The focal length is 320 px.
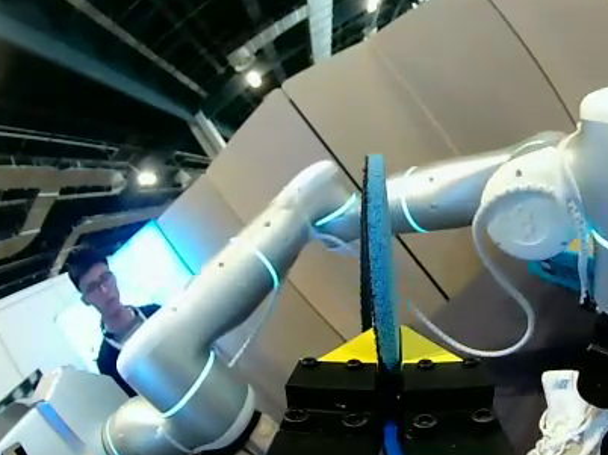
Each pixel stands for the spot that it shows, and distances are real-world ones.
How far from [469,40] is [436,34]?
213 millimetres

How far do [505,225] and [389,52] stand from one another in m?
1.84

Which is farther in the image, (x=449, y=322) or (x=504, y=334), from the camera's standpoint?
(x=449, y=322)

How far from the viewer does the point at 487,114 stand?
1.62 m

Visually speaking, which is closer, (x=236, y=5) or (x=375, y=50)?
(x=375, y=50)

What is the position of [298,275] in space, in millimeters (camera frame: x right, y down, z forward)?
(-41, 313, 2072)

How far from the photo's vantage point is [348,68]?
168.4cm

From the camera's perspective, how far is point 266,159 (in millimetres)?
1821

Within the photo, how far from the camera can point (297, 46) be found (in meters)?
5.97

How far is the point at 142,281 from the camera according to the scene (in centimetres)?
176.8

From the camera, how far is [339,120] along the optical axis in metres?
1.67

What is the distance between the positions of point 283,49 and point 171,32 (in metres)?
2.48

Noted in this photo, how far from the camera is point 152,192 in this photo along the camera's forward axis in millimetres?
6277

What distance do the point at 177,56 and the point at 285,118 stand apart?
485.6 centimetres

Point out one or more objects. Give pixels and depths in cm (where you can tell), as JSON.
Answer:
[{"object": "insole", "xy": [378, 250]}, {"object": "shoe", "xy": [575, 434], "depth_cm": 20.3}]

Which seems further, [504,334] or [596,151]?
[504,334]

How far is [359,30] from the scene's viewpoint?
566.5 centimetres

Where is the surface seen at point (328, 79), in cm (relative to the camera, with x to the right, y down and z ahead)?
(10.6, -83.1, 166.3)
